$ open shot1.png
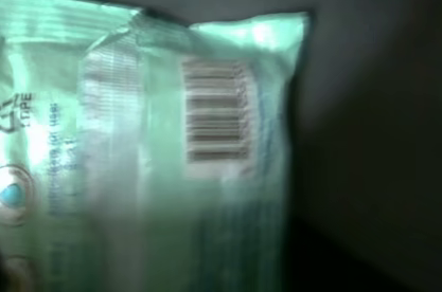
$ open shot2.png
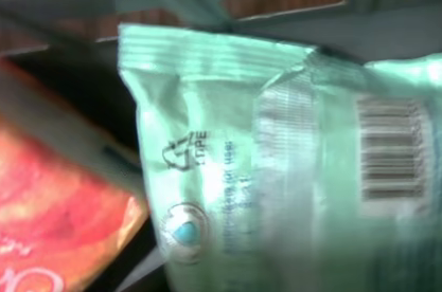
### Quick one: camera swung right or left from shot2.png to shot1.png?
right

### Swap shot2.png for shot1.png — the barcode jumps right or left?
left

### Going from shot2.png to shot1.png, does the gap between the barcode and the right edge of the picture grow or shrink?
grow

